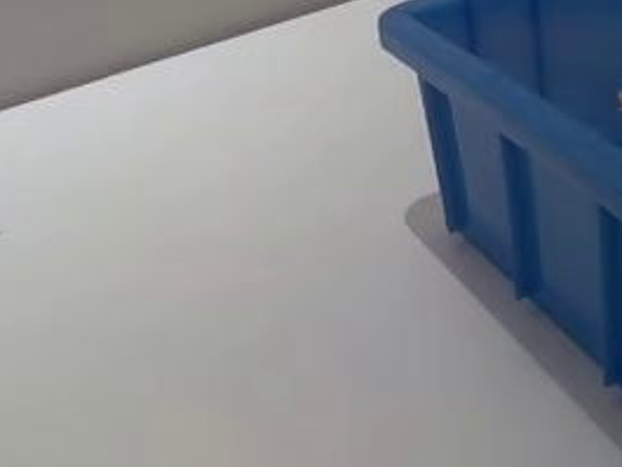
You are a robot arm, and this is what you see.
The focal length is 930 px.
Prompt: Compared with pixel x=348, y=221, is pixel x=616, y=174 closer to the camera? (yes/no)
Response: Yes.

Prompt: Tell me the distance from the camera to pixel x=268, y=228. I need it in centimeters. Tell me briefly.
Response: Roughly 33.3 cm from the viewpoint.

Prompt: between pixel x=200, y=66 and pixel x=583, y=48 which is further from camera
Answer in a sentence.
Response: Pixel x=200, y=66 is the more distant one.

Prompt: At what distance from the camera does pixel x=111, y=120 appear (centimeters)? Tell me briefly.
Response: 42.1 cm from the camera.

